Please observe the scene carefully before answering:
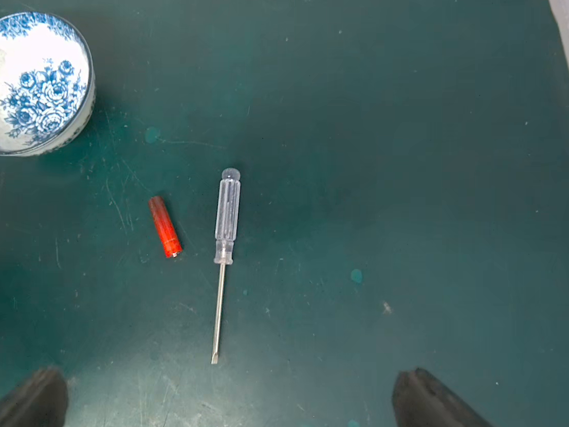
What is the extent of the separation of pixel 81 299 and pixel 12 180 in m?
0.125

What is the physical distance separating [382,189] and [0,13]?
421 mm

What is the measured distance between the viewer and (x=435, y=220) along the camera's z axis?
0.333m

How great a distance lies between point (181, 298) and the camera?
11.19 inches

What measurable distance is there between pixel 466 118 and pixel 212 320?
29.1 centimetres

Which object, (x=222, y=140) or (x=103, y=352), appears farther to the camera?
(x=222, y=140)

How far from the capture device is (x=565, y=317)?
0.332 m

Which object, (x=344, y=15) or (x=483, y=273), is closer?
(x=483, y=273)

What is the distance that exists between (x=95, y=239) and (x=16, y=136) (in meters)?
0.109

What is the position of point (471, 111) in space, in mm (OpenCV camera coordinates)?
(170, -90, 360)

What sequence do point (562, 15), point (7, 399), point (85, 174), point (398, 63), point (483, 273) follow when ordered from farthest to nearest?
1. point (562, 15)
2. point (398, 63)
3. point (483, 273)
4. point (85, 174)
5. point (7, 399)

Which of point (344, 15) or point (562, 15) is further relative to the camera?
point (562, 15)

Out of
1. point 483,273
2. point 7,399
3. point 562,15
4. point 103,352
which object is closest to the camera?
point 7,399

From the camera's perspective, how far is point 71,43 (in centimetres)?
26.7

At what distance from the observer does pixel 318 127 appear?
334mm

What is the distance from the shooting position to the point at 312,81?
0.343 meters

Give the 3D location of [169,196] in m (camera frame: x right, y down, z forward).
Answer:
(-0.104, -0.015, 0.299)

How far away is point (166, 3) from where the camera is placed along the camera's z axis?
1.098 ft

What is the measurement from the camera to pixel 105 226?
285 mm

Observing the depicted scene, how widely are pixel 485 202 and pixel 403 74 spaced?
5.19 inches

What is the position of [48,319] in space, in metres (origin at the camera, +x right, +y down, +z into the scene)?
(-0.198, 0.083, 0.263)

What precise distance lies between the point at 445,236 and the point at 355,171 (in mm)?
90

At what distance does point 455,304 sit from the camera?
1.049 ft
